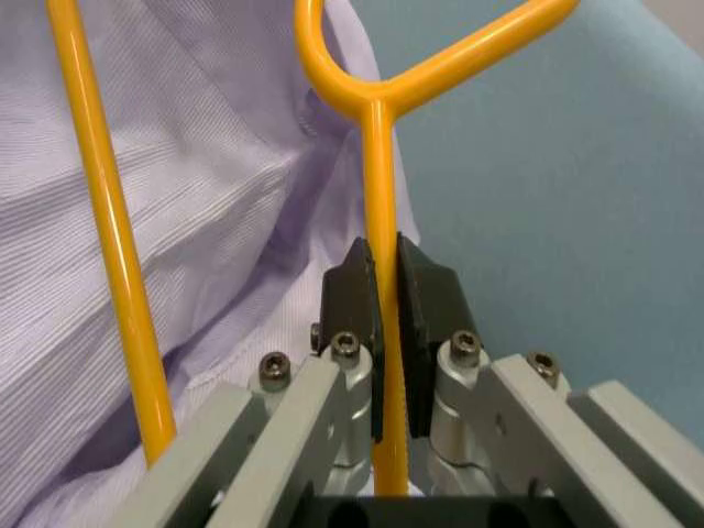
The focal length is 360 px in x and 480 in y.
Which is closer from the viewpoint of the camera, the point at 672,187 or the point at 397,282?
the point at 397,282

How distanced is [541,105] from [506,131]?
0.048 meters

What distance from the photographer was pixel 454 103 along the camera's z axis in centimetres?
51.6

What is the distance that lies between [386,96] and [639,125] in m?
0.458

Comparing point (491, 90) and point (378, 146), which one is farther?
point (491, 90)

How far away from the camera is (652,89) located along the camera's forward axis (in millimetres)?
426

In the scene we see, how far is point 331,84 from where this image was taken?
14.0 cm

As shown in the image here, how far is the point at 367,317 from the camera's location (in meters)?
0.102

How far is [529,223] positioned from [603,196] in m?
0.089

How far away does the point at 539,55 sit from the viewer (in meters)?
0.462

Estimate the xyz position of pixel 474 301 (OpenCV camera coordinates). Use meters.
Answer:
(0.199, 0.042, 0.564)

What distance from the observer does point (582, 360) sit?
0.513 m

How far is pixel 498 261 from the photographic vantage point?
1.756 feet

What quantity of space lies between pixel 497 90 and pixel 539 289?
8.66 inches

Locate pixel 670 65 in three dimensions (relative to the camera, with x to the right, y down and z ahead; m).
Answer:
(0.393, -0.183, 0.434)

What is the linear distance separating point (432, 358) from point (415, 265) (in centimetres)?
3.0

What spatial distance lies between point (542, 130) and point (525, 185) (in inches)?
2.26

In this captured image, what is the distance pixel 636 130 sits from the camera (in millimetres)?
435

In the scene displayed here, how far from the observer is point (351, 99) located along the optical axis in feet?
0.453

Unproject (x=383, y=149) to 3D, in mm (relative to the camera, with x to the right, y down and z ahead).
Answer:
(13, -33, 134)

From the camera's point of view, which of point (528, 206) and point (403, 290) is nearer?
point (403, 290)
